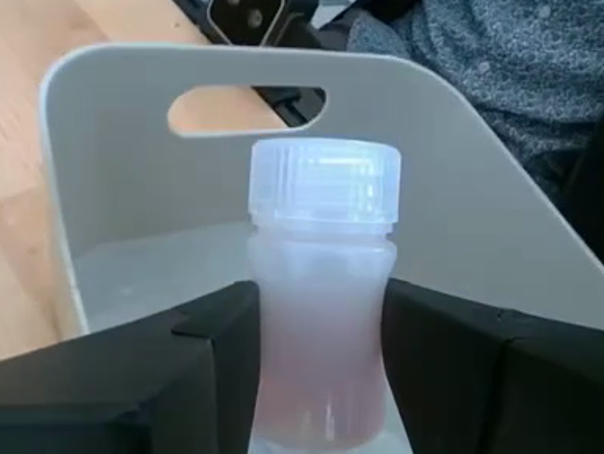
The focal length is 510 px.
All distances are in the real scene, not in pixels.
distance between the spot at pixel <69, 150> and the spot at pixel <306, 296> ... 78 millimetres
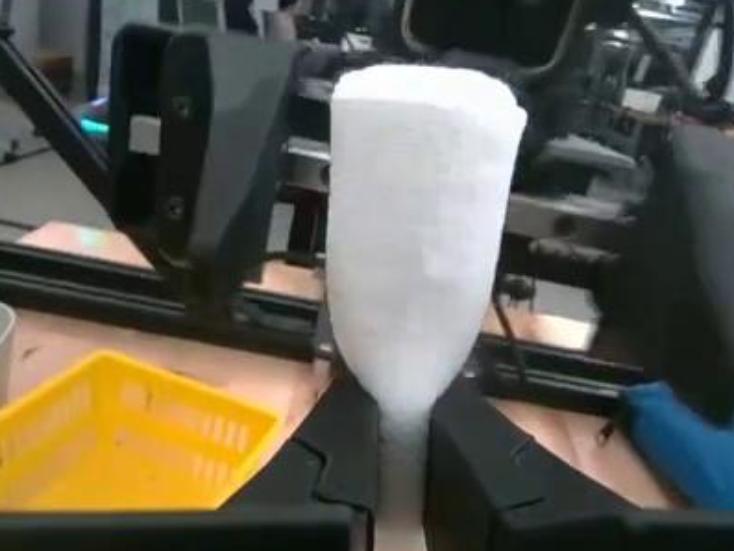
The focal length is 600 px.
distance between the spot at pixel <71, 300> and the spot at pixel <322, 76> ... 362 millimetres
